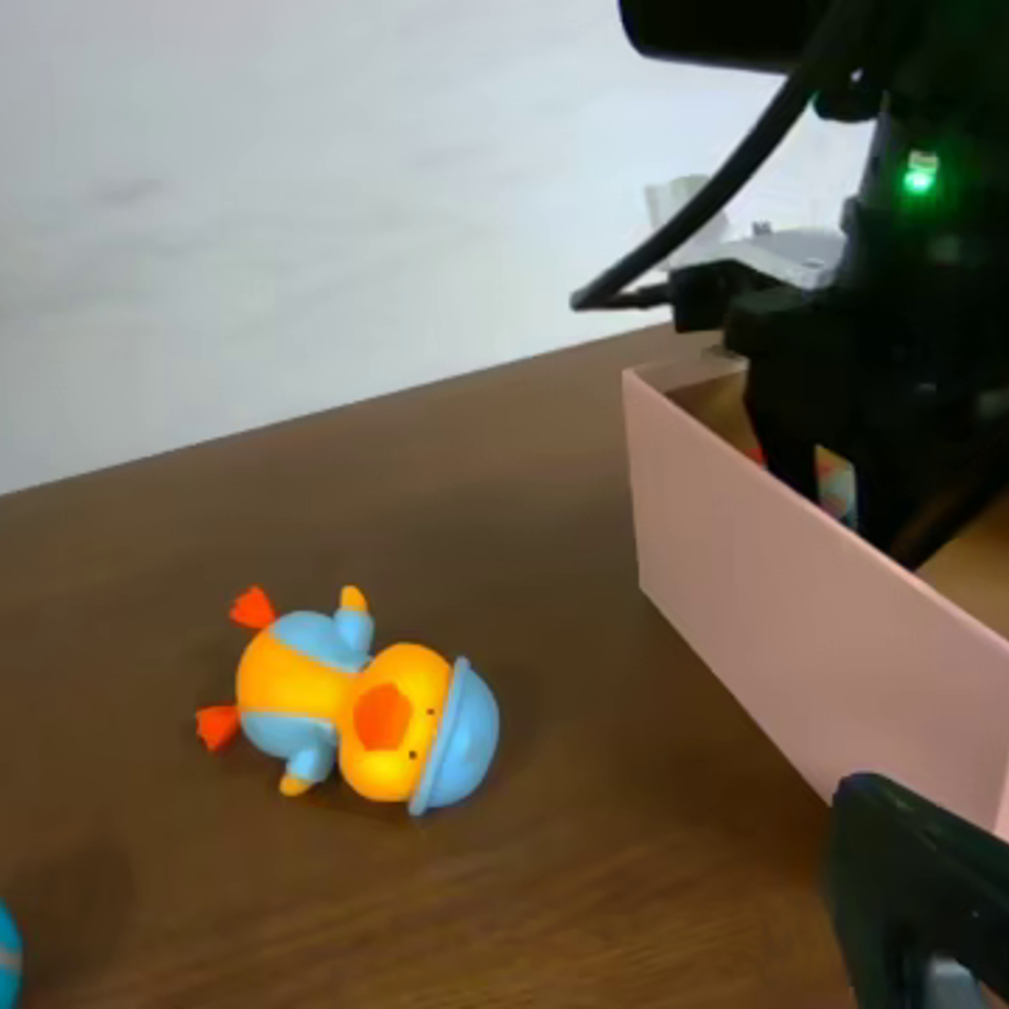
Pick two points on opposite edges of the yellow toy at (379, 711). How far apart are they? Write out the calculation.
Actual size ≈ 9.4 cm
Opposite edges: (241, 664), (493, 750)
Size in pixels = √((493 - 241)² + (750 - 664)²) = 266 px
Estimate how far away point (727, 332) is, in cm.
26.3
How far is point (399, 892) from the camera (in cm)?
28.6
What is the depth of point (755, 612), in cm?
29.0
